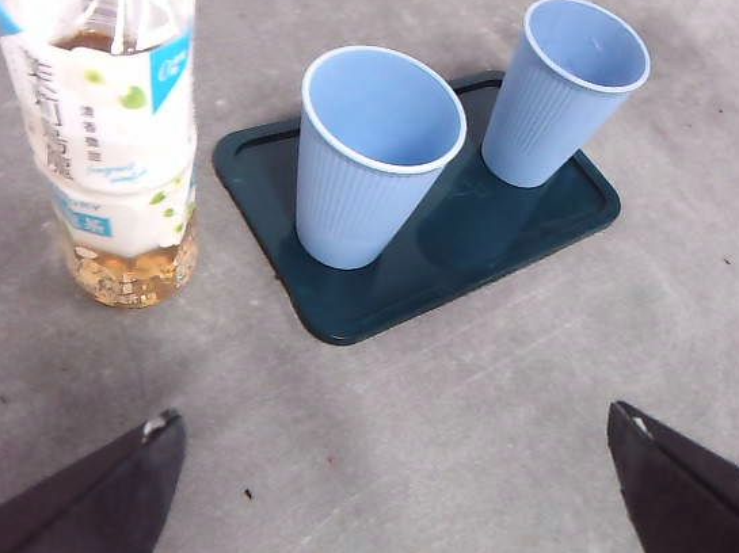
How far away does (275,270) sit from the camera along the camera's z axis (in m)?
0.37

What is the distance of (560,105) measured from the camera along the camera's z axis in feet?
1.22

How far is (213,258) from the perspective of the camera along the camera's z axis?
364 mm

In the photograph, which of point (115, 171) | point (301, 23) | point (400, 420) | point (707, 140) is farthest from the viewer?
point (707, 140)

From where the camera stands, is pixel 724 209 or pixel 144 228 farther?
pixel 724 209

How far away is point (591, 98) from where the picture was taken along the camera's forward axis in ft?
1.19

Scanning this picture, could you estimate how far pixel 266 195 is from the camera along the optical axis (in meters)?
0.39

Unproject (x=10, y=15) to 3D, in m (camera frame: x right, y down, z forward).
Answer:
(-0.111, -0.081, 0.196)

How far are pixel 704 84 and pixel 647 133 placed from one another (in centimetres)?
12.1

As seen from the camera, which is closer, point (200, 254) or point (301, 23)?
point (200, 254)

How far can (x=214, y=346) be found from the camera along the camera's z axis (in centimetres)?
33.6

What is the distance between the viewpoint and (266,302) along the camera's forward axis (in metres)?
0.36

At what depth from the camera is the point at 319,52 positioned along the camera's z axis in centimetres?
47.6

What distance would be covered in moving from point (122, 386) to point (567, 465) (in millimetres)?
245

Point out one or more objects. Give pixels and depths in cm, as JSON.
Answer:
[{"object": "tray", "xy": [362, 308], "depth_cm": 36.5}]

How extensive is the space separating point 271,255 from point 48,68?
181 millimetres

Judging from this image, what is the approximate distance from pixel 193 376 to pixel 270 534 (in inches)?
3.49

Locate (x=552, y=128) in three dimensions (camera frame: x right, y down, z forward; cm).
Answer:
(11.7, -9.5, 39.0)
